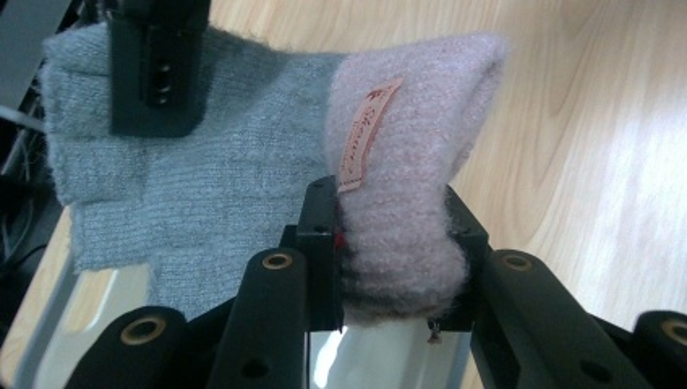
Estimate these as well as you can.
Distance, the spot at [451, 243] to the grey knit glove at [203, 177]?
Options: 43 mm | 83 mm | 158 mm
83 mm
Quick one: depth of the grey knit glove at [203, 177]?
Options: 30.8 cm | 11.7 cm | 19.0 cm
11.7 cm
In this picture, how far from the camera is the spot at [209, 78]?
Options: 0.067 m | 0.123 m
0.123 m
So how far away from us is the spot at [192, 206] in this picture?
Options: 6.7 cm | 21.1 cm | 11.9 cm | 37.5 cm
11.9 cm
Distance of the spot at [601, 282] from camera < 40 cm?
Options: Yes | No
Yes
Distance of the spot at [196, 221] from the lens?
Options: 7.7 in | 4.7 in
4.7 in
